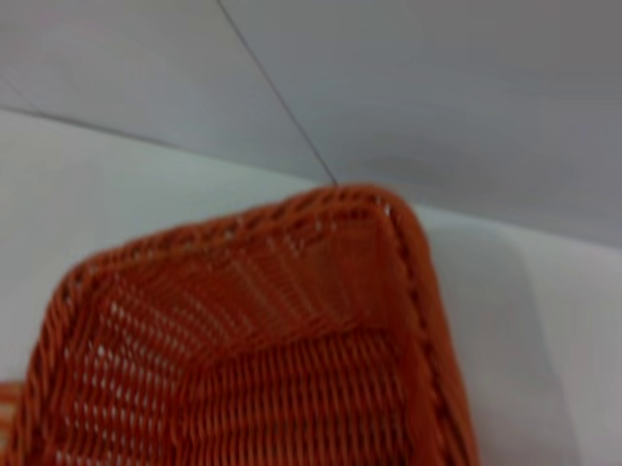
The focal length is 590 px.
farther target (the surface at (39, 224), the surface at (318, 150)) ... the surface at (39, 224)
